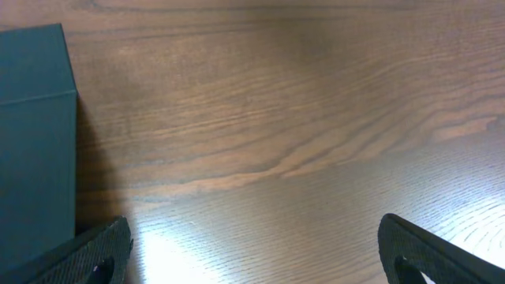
Measured against the claw, the container @ x=35, y=134 lies left.
The fingertips would draw even with the container @ x=35, y=134 after a forward move of 17 centimetres.
